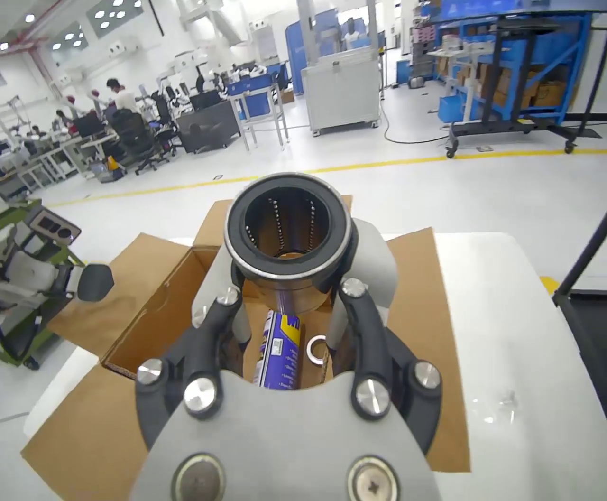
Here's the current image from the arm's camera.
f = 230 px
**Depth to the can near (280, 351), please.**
Approximately 0.35 m

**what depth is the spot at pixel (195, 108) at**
Approximately 3.71 m

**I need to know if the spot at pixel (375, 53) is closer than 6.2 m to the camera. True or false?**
True

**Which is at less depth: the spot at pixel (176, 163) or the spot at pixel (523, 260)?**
The spot at pixel (523, 260)

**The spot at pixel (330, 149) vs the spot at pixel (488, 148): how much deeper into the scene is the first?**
Approximately 0.96 m

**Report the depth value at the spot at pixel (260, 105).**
Approximately 3.30 m

